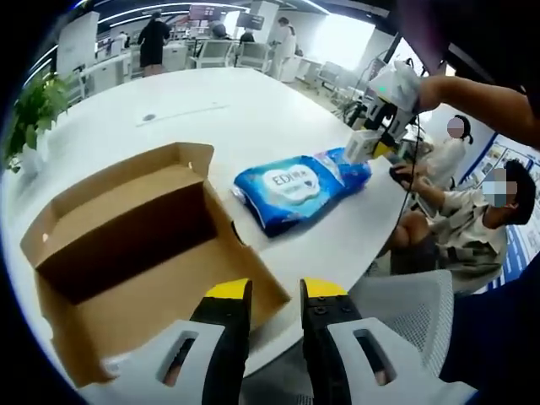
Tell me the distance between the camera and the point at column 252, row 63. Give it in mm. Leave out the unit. 2316
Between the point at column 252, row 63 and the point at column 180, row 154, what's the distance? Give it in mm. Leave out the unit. 3019
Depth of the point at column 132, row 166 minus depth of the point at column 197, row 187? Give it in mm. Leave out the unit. 43
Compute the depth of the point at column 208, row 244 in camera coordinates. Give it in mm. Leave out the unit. 228
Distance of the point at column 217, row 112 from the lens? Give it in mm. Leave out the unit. 454
